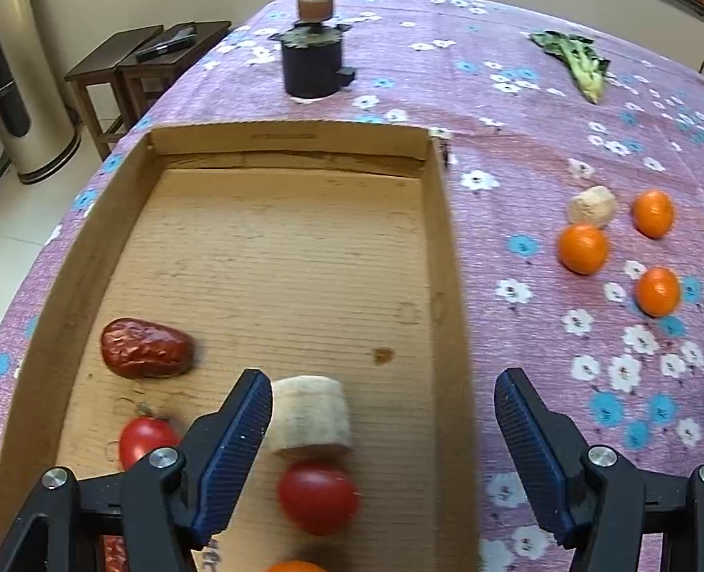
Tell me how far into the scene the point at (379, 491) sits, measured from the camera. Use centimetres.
I'd say 16.3 centimetres.

